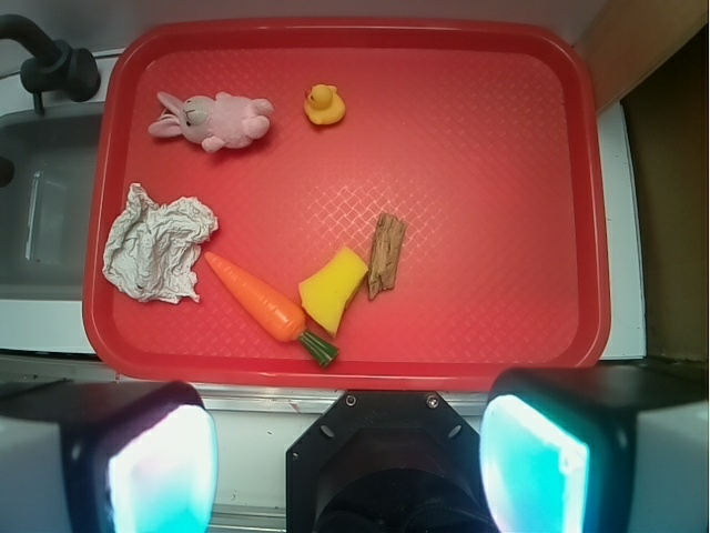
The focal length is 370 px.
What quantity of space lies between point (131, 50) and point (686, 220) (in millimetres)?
481

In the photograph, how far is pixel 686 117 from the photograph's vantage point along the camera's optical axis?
240 mm

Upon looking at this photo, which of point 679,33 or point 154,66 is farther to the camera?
point 154,66

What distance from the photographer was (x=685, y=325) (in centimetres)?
25.5

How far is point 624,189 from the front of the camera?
0.992 feet

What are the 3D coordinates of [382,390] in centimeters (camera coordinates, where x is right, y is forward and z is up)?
(3.4, 27.7, -9.0)

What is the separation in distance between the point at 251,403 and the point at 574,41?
1.405 feet

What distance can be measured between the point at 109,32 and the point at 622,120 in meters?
0.48

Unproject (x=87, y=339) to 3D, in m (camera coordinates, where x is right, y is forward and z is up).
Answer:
(-0.216, 0.304, -0.058)

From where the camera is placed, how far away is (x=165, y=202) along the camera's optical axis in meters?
0.31

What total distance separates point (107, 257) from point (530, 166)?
361 mm

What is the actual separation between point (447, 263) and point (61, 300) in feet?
1.10

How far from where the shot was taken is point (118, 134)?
12.09 inches

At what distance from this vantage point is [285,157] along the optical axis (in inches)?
12.13

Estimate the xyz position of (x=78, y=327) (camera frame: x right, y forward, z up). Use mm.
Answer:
(-225, 305, -48)

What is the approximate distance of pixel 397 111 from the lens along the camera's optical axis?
0.31m

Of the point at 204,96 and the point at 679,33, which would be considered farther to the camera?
the point at 204,96

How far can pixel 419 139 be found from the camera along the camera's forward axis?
307mm

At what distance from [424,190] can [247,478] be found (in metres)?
0.27

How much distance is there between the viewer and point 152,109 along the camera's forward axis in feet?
1.04

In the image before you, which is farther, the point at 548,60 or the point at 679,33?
the point at 548,60
